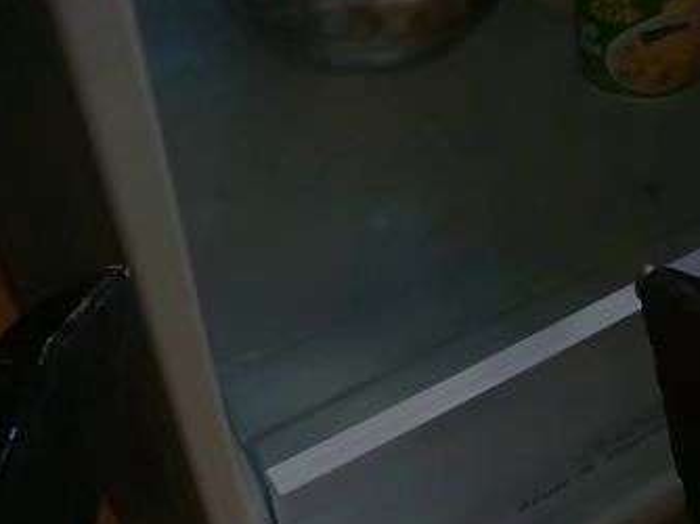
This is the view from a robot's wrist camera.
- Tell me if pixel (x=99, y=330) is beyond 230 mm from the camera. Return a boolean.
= False
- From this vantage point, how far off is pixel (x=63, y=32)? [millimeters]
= 136
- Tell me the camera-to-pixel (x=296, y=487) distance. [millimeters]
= 310
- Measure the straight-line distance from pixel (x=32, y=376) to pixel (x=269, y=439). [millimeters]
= 252
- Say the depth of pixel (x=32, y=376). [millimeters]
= 81
